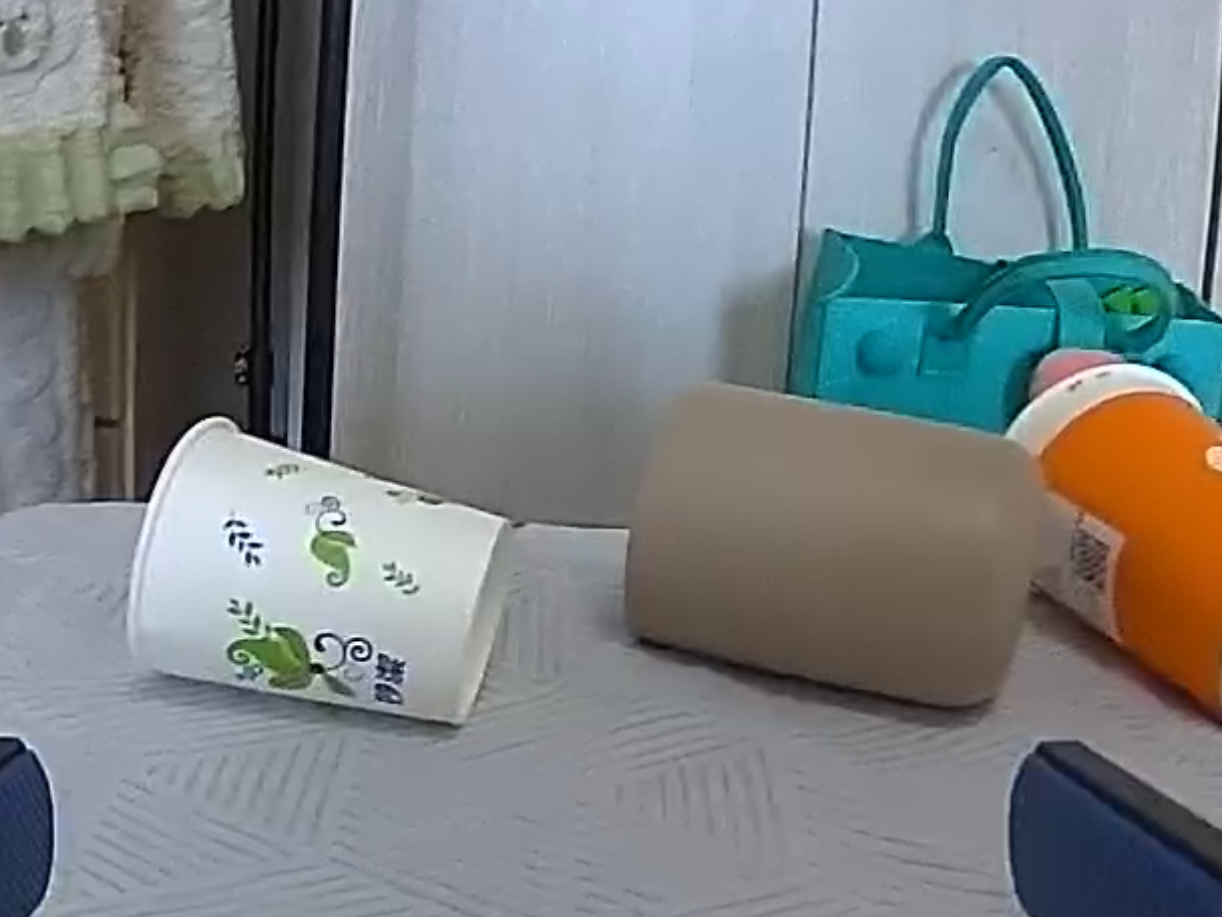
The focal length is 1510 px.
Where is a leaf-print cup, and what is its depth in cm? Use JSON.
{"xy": [278, 572], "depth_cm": 34.3}
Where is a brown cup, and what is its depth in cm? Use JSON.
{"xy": [837, 545], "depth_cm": 37.6}
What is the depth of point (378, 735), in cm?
35.6
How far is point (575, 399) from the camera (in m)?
1.115
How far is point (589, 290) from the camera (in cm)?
110.0
